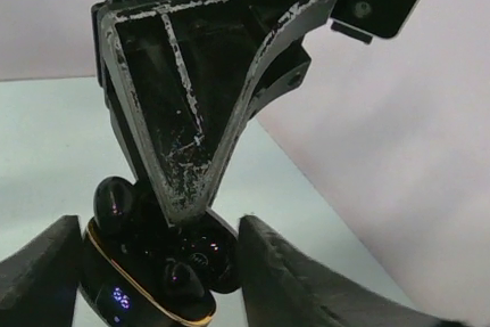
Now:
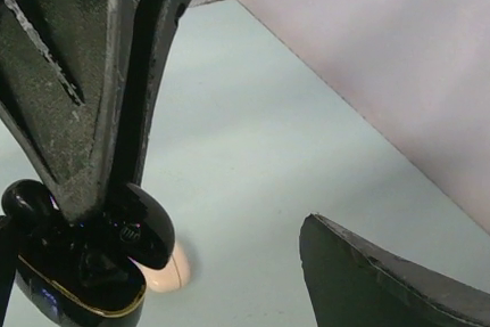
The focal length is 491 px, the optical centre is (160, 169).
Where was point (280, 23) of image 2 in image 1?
hidden
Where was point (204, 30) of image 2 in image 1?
hidden
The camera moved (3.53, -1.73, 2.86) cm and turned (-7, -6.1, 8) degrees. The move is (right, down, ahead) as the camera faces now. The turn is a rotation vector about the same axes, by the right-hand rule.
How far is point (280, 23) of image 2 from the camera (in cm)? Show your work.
Match in image 1: hidden, so can't triangulate
Depth: about 75.4 cm
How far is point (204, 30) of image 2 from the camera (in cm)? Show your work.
Match in image 1: hidden, so can't triangulate
Depth: about 75.9 cm
